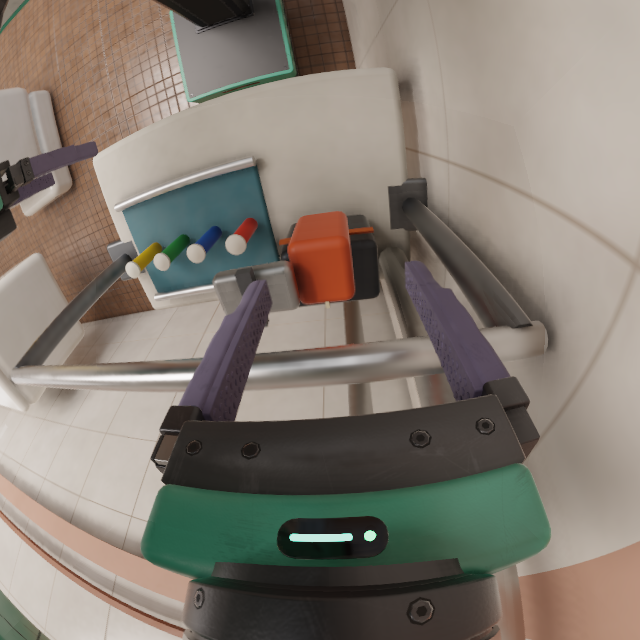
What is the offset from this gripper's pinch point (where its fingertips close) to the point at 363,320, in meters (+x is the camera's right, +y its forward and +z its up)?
(0.175, 1.038, -0.024)

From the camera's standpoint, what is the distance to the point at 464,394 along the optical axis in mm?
82

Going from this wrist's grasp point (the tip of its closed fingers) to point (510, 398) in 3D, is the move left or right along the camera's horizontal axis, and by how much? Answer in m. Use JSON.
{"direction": "right", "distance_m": 0.043}

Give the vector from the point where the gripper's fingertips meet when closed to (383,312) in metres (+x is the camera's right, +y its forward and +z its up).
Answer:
(0.266, 1.058, 0.011)

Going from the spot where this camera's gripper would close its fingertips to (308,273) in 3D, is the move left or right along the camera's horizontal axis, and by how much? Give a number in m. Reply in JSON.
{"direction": "left", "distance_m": 0.021}

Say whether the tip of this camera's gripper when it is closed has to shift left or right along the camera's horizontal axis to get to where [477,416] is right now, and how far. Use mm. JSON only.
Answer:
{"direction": "right", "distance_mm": 25}

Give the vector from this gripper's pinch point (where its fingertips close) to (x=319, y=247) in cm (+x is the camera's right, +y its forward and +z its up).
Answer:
(-1.0, 9.0, 4.4)

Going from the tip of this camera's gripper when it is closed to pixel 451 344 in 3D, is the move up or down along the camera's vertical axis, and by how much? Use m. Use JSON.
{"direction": "down", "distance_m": 0.031}

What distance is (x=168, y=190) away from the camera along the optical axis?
421 mm

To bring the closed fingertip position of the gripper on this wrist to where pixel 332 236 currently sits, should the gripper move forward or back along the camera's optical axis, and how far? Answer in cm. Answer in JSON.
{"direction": "forward", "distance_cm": 9.0}

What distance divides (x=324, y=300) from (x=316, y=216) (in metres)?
0.102

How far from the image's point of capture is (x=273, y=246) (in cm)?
50.4

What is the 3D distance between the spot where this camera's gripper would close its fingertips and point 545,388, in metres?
0.193

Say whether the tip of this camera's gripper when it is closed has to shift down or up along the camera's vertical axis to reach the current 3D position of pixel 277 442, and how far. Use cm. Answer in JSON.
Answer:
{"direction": "down", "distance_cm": 4.9}

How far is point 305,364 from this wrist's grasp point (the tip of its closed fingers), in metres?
0.059

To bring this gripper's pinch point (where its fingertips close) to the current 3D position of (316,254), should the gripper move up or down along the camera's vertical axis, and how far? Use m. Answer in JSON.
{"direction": "up", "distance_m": 0.039}

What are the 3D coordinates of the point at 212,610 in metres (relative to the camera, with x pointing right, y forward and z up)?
(-0.015, 0.023, -0.041)

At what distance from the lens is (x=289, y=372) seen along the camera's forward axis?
0.615 feet

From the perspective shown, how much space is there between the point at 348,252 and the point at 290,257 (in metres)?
0.055
